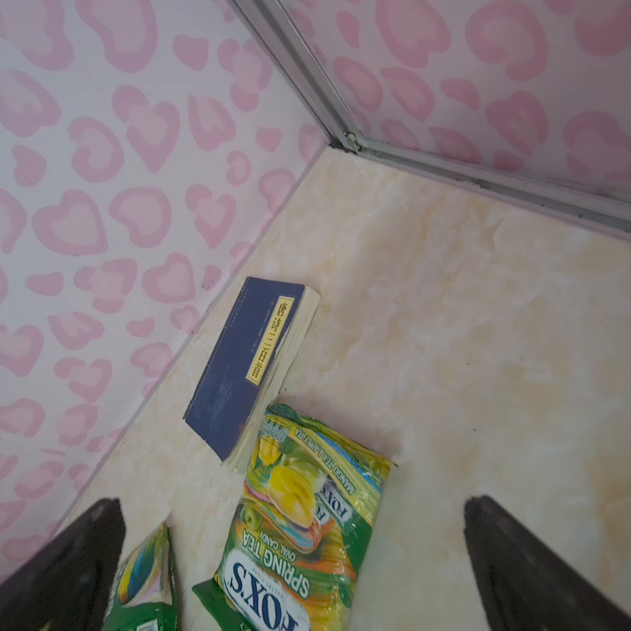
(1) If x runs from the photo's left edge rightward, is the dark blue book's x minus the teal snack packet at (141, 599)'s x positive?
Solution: yes
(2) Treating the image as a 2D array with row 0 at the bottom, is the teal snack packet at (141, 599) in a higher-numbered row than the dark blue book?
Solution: no
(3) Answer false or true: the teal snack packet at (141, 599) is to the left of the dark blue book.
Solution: true
